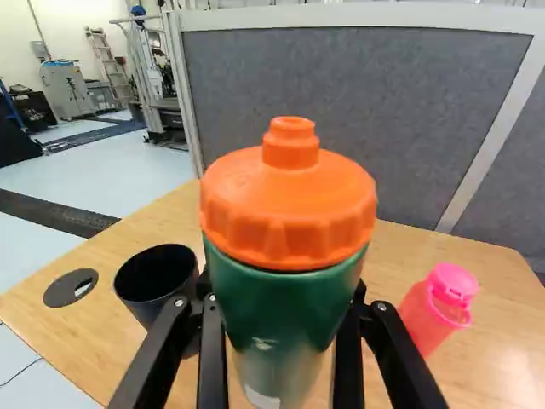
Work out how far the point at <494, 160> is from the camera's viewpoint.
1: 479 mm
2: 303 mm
1
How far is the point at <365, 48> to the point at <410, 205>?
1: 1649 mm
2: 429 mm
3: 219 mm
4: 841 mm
2
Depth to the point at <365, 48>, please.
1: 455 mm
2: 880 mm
1
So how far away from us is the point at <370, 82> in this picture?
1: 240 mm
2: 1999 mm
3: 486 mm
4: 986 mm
3
